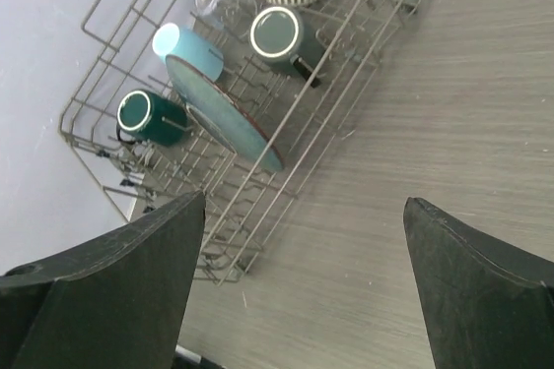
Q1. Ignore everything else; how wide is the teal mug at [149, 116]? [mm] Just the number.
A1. 79

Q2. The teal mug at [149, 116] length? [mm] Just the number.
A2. 115

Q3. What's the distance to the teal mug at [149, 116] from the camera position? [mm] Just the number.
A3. 623

